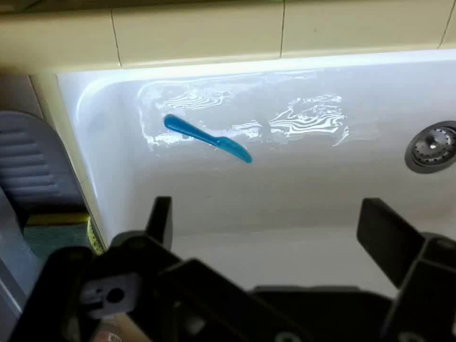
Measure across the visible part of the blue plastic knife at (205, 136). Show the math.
True size ≈ 17.0 cm
Opposite edges: (163, 118), (251, 156)
Size in pixels = √((251 − 163)² + (156 − 118)²) = 96 px
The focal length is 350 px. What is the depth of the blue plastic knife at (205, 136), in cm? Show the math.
Distance = focal length × true size ÷ size in pixels = 350 × 17.0 ÷ 96 = 62.0 cm
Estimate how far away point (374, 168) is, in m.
0.65
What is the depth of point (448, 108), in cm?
57.8
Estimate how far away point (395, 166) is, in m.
0.64
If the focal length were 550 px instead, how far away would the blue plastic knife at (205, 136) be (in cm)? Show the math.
Distance = focal length × true size ÷ size in pixels = 550 × 17.0 ÷ 96 = 97.4 cm
